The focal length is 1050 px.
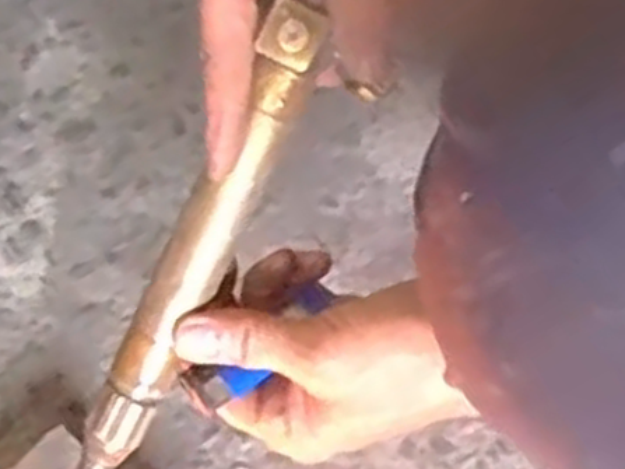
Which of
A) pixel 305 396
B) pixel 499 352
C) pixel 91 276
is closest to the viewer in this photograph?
pixel 499 352

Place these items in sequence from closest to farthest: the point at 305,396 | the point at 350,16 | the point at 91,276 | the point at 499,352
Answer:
the point at 499,352 → the point at 350,16 → the point at 305,396 → the point at 91,276

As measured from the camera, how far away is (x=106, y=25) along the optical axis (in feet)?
2.173

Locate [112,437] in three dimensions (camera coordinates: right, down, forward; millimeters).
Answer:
(-85, 87, 442)

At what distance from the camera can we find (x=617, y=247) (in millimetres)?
197

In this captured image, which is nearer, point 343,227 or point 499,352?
point 499,352

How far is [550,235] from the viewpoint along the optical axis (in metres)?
0.203

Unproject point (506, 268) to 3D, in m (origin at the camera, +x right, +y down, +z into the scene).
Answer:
(0.038, 0.007, 0.214)

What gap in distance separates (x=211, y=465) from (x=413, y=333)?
0.206m

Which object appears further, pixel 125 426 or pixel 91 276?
pixel 91 276

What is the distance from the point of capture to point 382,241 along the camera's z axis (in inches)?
24.35

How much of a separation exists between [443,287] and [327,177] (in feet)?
1.299

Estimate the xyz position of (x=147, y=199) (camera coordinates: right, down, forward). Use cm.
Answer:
(-9.8, -2.1, 62.2)

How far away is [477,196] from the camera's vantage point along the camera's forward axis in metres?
0.216

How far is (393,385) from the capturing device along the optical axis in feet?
1.365

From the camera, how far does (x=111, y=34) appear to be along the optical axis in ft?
2.168

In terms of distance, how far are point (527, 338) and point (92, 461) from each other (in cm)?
28.3

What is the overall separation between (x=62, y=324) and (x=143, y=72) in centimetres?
16.7

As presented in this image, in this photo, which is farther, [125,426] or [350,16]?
[125,426]

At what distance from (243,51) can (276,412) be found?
15.0cm

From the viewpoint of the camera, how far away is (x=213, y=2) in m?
0.386

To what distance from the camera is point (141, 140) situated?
2.078 feet

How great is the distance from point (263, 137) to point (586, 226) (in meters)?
0.237
